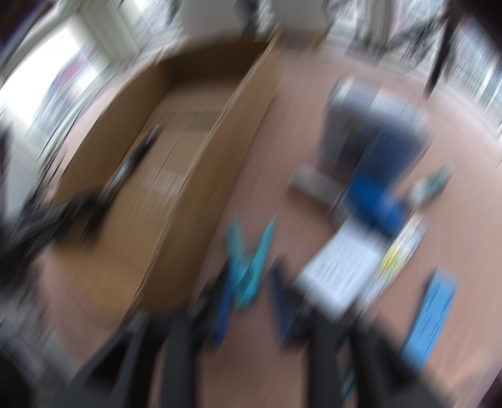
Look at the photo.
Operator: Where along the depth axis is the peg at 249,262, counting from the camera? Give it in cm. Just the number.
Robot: 12
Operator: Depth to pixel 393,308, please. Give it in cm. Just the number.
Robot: 10
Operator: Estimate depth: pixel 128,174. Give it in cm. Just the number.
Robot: 18
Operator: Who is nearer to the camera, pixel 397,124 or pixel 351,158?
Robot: pixel 397,124
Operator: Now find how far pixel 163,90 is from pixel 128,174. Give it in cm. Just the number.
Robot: 14
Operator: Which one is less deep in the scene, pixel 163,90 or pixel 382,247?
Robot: pixel 382,247
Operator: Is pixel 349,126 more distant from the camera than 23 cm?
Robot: no
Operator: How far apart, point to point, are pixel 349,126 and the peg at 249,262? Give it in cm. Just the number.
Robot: 11
